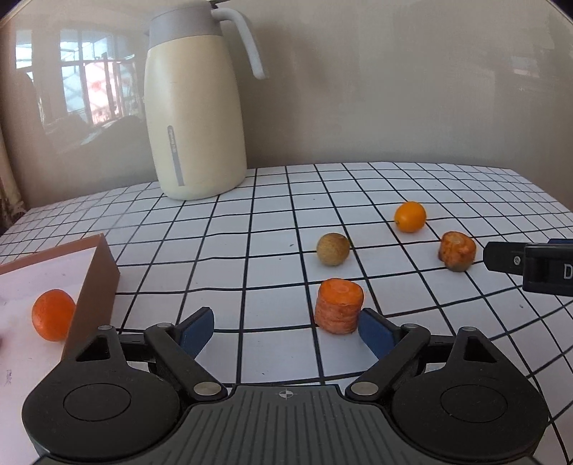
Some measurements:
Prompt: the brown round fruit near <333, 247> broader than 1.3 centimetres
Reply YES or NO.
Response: YES

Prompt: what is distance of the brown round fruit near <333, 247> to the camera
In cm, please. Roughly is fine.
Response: Around 20 centimetres.

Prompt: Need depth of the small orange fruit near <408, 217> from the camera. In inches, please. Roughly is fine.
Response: Close to 9 inches.

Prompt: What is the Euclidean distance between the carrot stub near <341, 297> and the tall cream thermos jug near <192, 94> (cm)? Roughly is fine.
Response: Just about 28 centimetres.

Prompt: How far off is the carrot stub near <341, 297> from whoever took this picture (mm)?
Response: About 140 millimetres.

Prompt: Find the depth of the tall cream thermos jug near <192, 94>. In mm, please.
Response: Somewhere near 264 millimetres.

